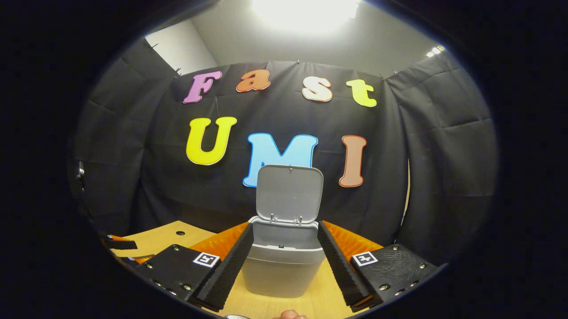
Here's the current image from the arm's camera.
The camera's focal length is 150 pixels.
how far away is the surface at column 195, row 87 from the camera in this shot 68.2 centimeters
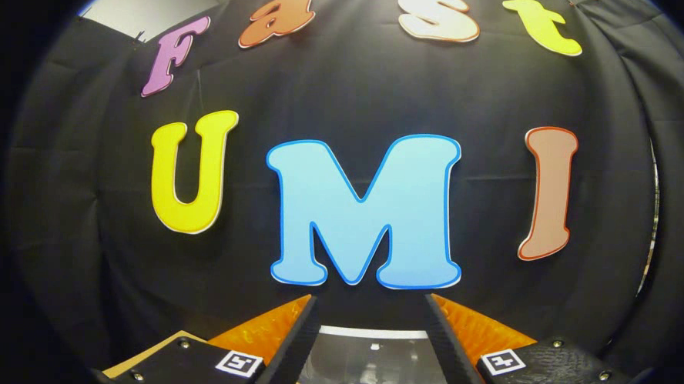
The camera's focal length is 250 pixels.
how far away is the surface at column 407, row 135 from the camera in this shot 37.2 centimeters
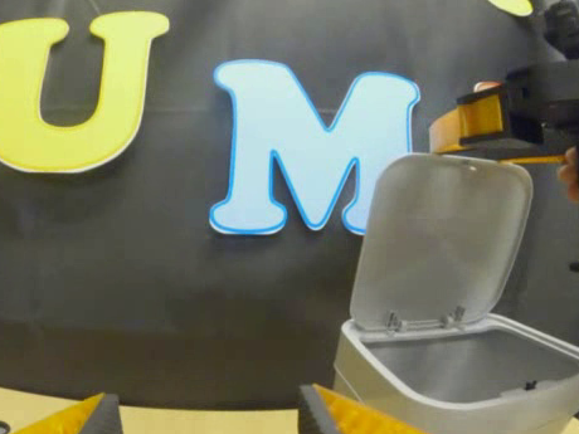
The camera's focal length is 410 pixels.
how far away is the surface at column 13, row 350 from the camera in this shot 57.8 centimeters
